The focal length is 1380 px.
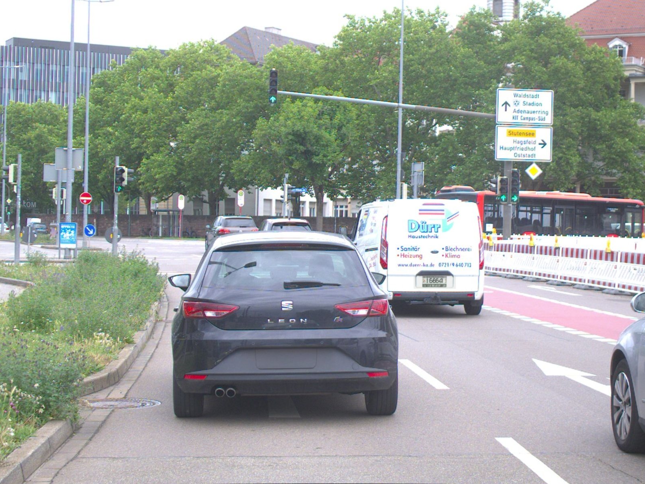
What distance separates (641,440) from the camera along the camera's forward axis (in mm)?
8706

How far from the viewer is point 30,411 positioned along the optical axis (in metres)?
9.33

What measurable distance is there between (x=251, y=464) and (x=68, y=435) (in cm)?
146

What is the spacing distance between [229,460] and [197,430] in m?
1.34

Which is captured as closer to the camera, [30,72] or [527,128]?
[30,72]

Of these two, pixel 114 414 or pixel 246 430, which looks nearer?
pixel 246 430

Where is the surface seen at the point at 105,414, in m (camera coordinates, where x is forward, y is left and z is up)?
(11.00, 1.73, -1.36)

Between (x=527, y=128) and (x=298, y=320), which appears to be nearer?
(x=298, y=320)

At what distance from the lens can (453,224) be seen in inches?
889

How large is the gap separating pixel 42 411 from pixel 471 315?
1475 centimetres

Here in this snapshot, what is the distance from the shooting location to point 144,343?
53.9 ft

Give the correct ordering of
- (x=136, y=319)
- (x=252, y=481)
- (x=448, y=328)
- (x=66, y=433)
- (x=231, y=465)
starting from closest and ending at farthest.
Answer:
(x=252, y=481) < (x=231, y=465) < (x=66, y=433) < (x=136, y=319) < (x=448, y=328)

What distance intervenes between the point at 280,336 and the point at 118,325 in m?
6.76

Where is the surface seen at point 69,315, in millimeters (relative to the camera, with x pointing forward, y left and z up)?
(16955, 3107, -897)

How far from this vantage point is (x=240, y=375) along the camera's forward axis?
9516mm

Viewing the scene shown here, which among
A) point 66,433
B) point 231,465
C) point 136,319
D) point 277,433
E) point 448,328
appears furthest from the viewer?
point 448,328

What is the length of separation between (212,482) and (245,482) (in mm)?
193

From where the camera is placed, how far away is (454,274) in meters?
22.5

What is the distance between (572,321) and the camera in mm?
22392

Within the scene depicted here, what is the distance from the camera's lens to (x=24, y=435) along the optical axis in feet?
27.7

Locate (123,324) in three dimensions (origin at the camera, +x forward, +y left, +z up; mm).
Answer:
(15942, 2294, -952)

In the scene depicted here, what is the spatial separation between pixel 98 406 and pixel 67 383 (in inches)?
60.1

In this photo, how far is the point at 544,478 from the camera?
8.05 m
